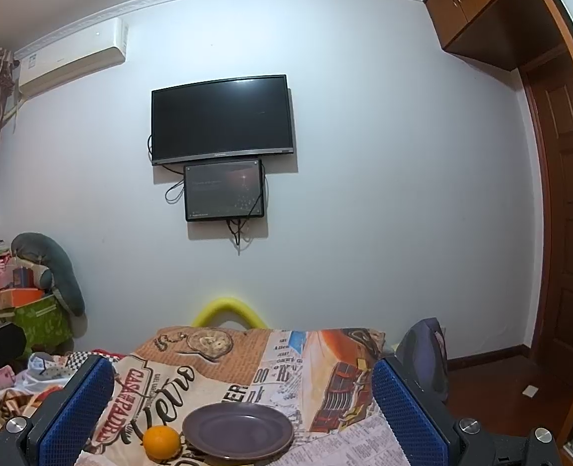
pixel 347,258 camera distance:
1583 millimeters
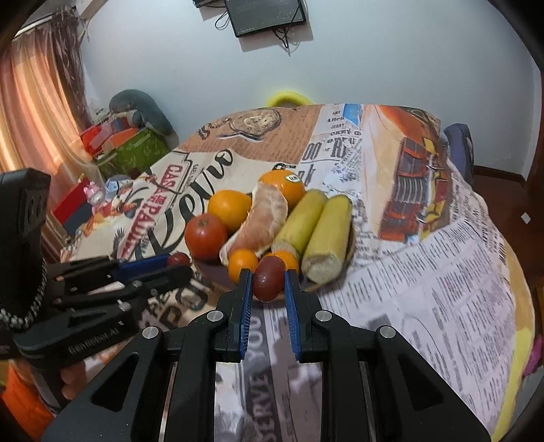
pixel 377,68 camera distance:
787 millimeters
